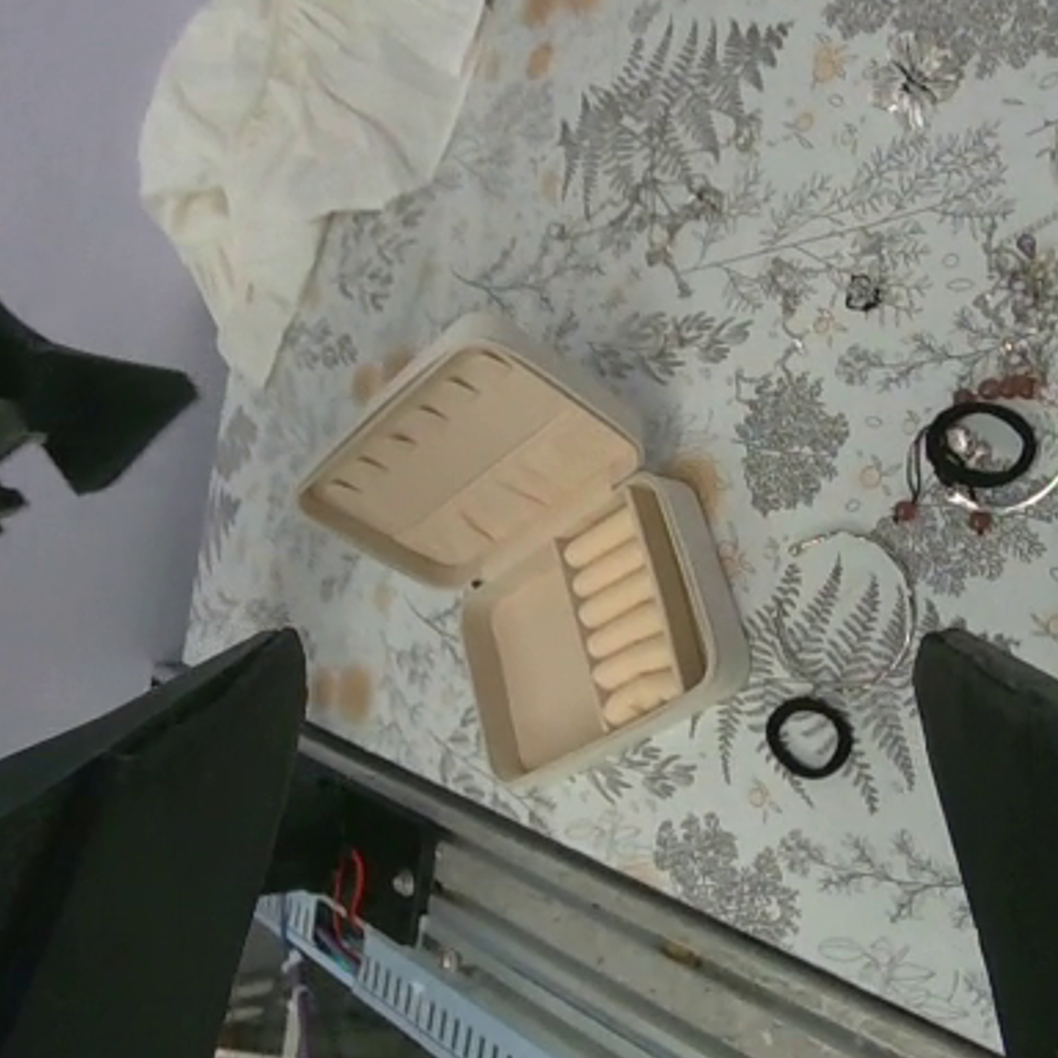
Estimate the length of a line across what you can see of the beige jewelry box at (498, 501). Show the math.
Actual span ≈ 19.1 cm
Opposite edges: (403, 372), (665, 727)
Apparent span = √((665 - 403)² + (727 - 372)²) = 441 px
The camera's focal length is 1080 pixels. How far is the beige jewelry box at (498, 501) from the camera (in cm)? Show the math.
Distance from the camera = focal length · actual span / apparent span = 1080 · 19.1 / 441 = 46.8 cm
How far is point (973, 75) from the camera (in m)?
0.43
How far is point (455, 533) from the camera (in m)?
0.56
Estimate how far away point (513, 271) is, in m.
0.62
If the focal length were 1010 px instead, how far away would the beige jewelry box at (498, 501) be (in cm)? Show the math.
Distance from the camera = focal length · actual span / apparent span = 1010 · 19.1 / 441 = 43.7 cm
